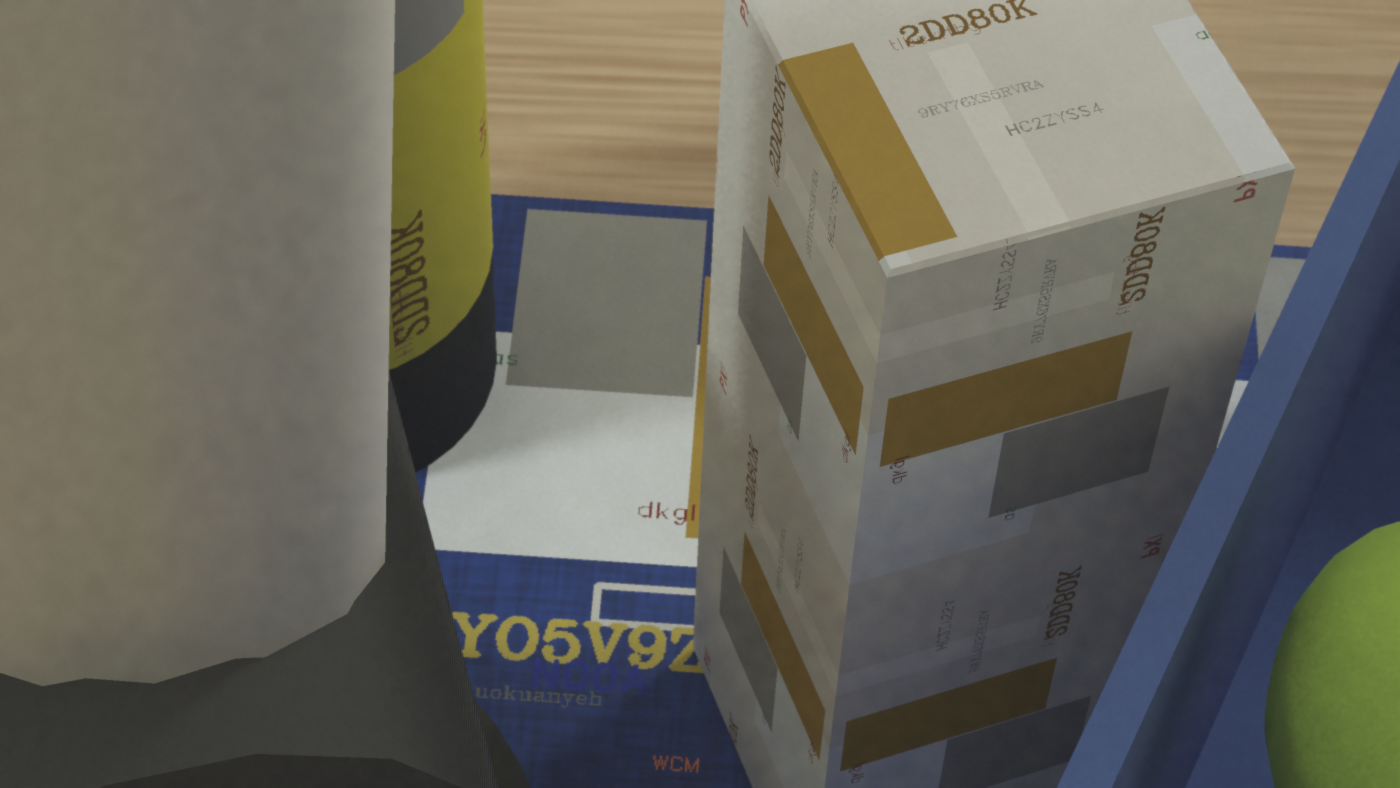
For this image, determine the depth of the surface at 988,202. Answer in cm. Return JSON. Answer: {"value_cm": 44}
How far off is the surface at 1291,734 from whoever took this picture (cm)? Return JSON. Answer: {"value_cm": 45}
Say the depth of the surface at 790,538. Answer in cm. Return JSON. Answer: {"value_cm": 53}
the depth at the surface at 184,135 (cm)? Return JSON. Answer: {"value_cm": 35}
